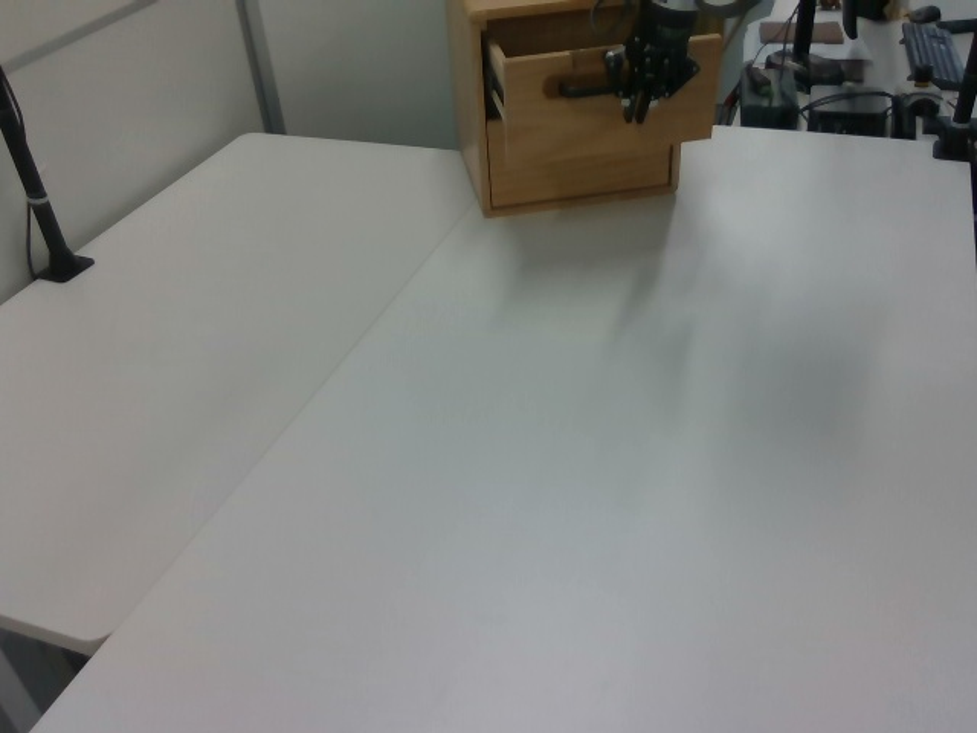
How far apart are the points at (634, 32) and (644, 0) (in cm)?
4.0
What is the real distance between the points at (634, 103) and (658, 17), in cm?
13.7
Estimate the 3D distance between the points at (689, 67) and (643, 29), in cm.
10.0
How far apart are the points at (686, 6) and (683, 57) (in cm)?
9.8
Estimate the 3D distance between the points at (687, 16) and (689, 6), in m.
0.028
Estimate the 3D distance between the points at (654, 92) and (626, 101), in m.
0.038
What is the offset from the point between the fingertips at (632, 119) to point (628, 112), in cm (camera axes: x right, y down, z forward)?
-0.9, -0.6, -1.9
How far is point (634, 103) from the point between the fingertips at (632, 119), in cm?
3.7
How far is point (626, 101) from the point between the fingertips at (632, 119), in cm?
3.8
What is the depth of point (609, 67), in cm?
120.8
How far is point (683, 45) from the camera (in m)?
1.175
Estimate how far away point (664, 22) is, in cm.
114.2
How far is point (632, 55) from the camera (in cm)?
120.0
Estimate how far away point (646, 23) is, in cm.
115.6
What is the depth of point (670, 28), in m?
1.148
